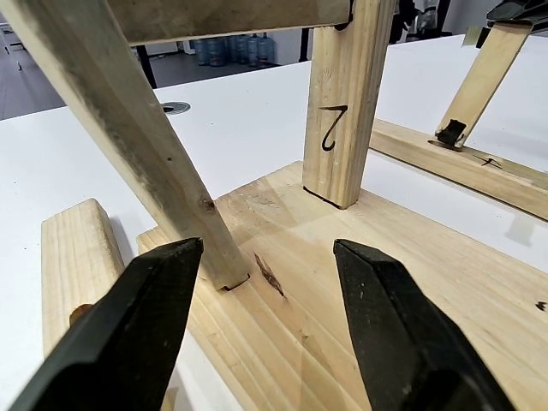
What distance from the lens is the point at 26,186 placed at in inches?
9.47

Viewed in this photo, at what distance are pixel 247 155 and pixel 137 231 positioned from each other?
13.8 centimetres

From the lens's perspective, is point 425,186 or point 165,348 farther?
point 425,186

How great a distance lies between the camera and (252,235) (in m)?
0.151

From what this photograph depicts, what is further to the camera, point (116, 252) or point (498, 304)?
point (116, 252)

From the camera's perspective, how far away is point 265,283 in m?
0.128

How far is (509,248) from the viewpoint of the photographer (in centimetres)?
17.5

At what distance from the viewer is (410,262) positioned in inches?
5.40

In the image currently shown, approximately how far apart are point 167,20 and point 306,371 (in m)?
0.131

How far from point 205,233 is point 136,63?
0.200 feet

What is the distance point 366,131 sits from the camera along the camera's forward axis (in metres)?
0.149

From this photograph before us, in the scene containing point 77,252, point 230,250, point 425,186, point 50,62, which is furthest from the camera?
point 425,186

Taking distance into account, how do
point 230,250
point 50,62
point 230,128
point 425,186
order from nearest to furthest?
1. point 50,62
2. point 230,250
3. point 425,186
4. point 230,128

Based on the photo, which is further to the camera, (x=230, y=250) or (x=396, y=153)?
(x=396, y=153)

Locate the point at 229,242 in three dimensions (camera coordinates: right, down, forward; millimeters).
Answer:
(-20, 8, 117)

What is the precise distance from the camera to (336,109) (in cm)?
14.6

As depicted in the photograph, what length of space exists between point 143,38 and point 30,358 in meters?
0.155

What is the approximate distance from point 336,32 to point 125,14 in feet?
0.328

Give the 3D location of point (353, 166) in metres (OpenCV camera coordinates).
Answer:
(0.048, -0.035, 0.156)

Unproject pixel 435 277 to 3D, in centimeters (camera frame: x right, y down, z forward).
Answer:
(8.1, 2.7, 13.1)

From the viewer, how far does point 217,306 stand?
12.1 centimetres

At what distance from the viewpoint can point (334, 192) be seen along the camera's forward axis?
16.7cm

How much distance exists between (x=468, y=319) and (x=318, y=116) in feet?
0.421
